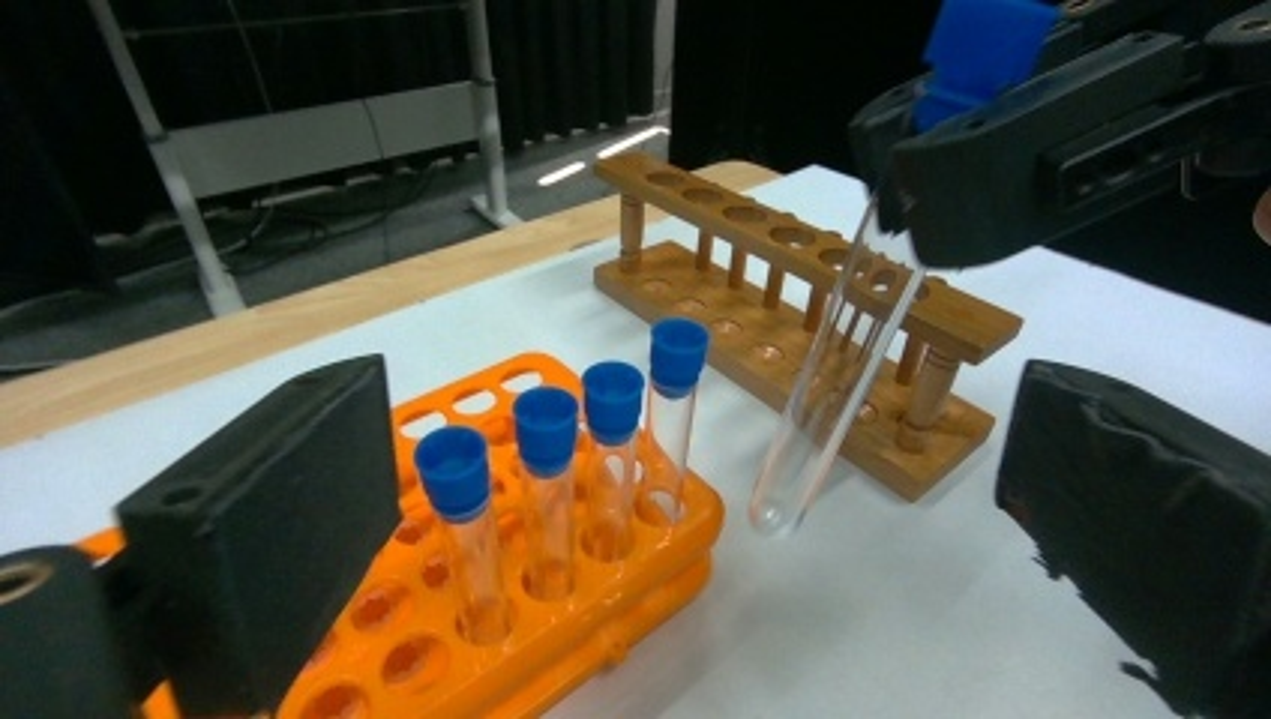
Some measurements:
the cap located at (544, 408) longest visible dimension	0.022 m
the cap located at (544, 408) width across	0.014 m
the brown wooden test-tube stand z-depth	0.287 m
